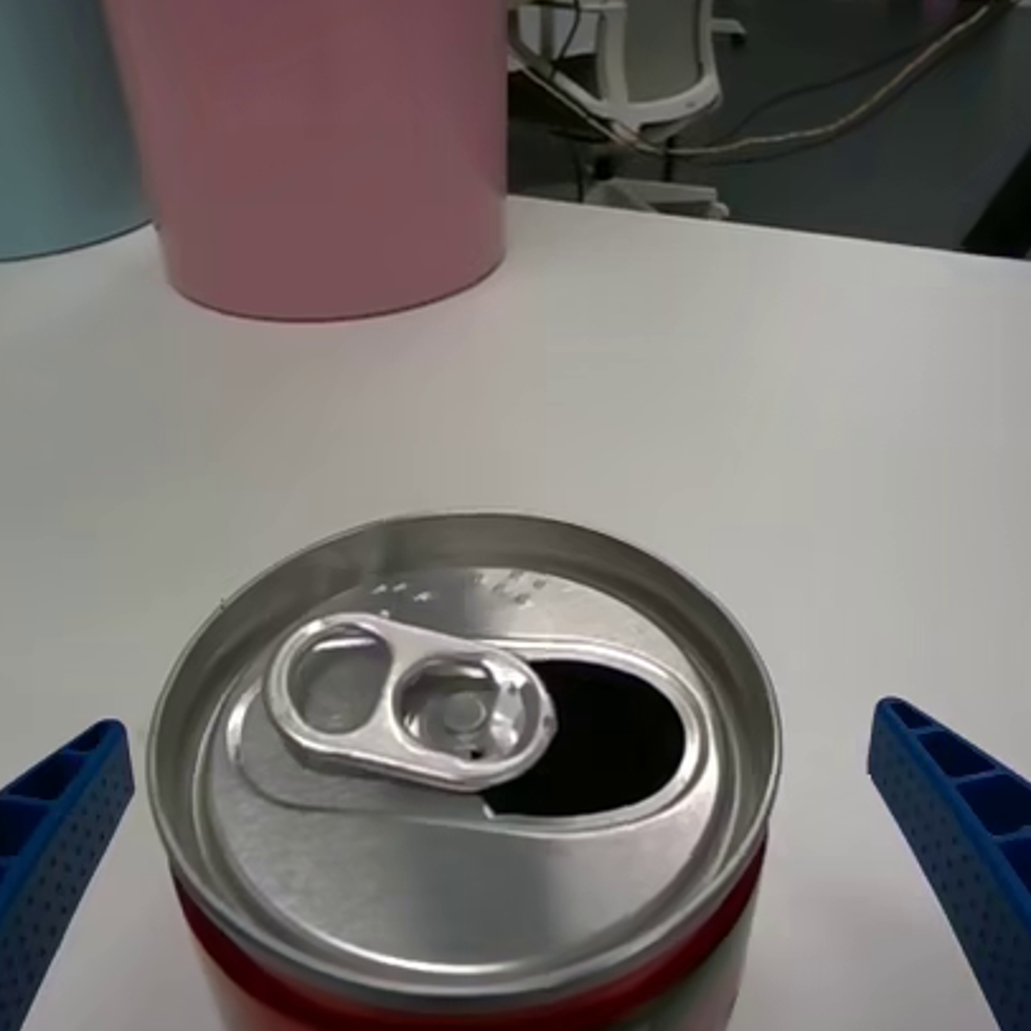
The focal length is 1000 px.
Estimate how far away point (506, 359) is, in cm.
35.5
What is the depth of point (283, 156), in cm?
34.7
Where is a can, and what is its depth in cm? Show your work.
Pixel: (473, 859)
Edges: (176, 888), (758, 888)
Size in the image = 758 - 176 = 582 px
Actual size ≈ 4.4 cm
Distance = focal length * actual size / size in the image = 1000 * 4.4 / 582 = 7.6 cm
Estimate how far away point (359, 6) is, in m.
0.324
